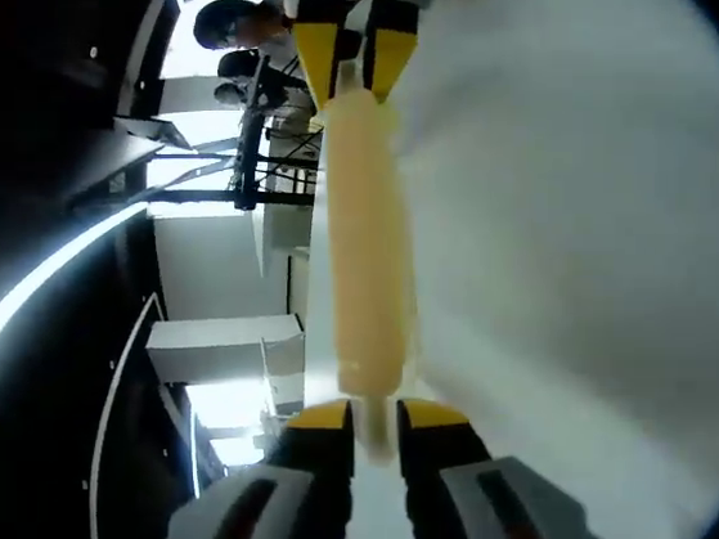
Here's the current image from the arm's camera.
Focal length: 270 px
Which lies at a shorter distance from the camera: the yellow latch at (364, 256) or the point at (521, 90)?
The yellow latch at (364, 256)
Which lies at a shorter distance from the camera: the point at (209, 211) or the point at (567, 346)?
The point at (567, 346)
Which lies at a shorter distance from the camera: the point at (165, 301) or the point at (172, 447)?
The point at (172, 447)
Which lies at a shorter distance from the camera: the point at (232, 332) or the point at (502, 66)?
The point at (502, 66)
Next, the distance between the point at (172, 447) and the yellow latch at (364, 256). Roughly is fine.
18 feet
